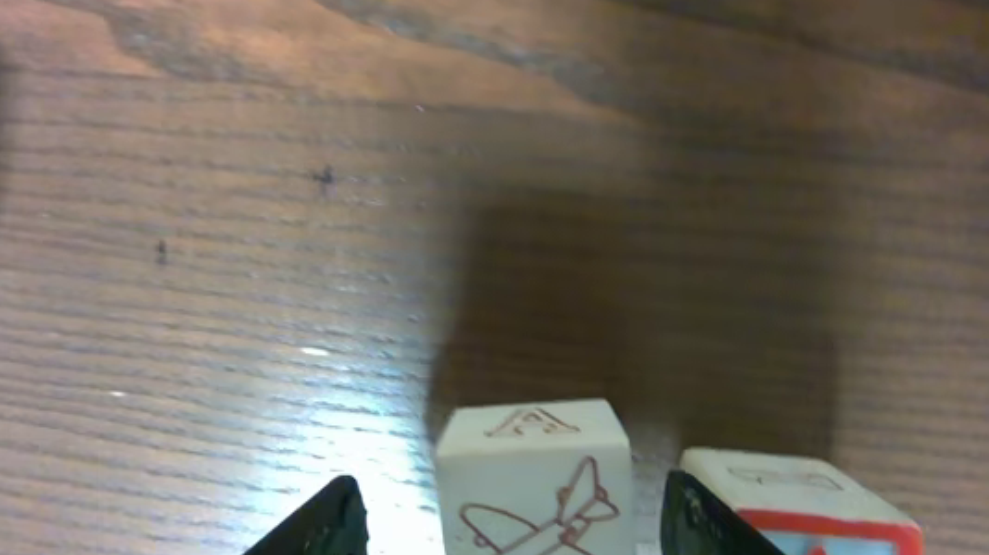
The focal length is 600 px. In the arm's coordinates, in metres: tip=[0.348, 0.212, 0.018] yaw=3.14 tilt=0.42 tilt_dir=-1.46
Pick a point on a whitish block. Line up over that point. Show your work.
Whitish block: pixel (530, 533)
Spot straight below the gripper: (500, 526)
Error right in the picture ≈ 0.004 m
Error up in the picture ≈ 0.000 m
Picture right, in the arm's axes = (cos(yaw), sin(yaw)) = (cos(3.14), sin(3.14)) = (-1.000, 0.002)
Picture up, in the arm's axes = (-sin(yaw), cos(yaw)) = (-0.002, -1.000)
Move = error right · picture right + error up · picture up = 0.004 · (-1.000, 0.002) + 0.000 · (-0.002, -1.000) = (-0.004, 0.000) m
Target = tip + move = (0.348, 0.212) + (-0.004, 0.000) = (0.344, 0.212) m
Length of the move = √((-0.004)² + 0.000²) = 0.004 m
Lined up before moving (within 0.02 m)? 0.004 < 0.02, so yes
